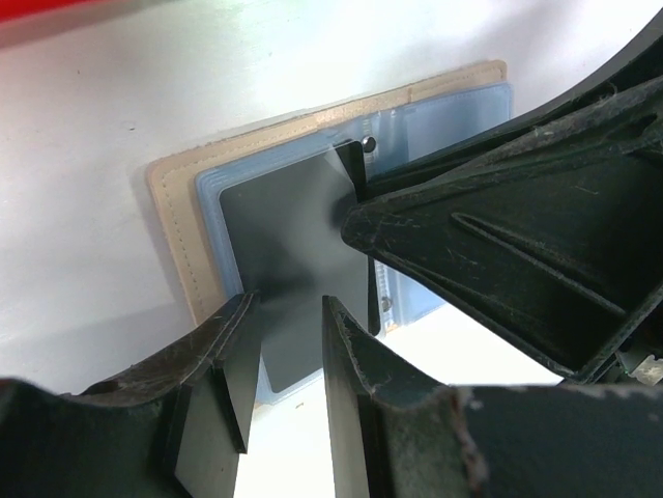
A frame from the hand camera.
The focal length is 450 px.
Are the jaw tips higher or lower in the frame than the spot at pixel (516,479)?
higher
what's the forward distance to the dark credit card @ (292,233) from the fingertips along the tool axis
roughly 0.9 in
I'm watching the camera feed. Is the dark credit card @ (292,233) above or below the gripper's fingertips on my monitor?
above
